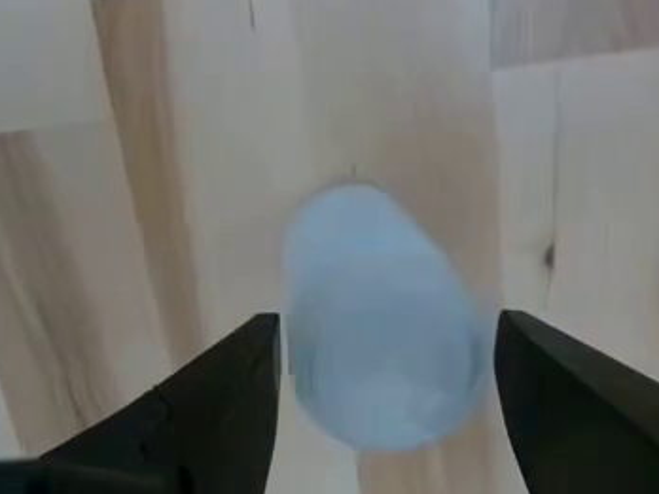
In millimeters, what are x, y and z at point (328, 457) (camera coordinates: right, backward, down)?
(0, -173, 58)

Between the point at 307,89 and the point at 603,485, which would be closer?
the point at 603,485

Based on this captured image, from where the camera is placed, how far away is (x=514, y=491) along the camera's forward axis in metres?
0.182

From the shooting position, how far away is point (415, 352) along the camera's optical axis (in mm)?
98

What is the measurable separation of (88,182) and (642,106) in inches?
5.23

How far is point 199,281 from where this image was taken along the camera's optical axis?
0.152m

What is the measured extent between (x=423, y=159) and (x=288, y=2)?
0.047 meters

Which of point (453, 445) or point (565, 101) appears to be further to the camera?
point (453, 445)

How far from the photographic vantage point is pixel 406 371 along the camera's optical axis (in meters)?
0.097

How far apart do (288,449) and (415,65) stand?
10.7 centimetres

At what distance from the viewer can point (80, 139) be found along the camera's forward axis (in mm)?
139

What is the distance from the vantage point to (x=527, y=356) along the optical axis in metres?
0.091

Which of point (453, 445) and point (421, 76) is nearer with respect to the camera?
point (421, 76)

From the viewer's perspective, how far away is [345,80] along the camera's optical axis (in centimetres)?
13.9

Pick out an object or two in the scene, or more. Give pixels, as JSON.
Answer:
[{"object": "translucent bottle", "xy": [377, 335]}]

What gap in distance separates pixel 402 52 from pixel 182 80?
5.0cm

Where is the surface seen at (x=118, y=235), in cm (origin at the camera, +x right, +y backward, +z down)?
(-5.0, -14.7, -0.3)

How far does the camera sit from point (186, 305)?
0.505ft
